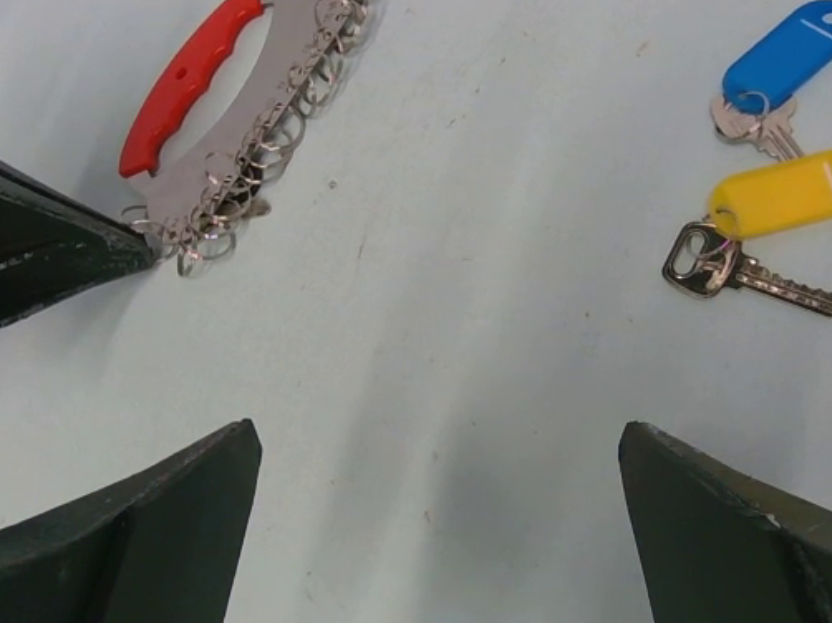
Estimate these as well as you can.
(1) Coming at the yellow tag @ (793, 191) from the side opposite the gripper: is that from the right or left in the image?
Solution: right
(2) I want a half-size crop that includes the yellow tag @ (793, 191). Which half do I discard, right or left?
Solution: left
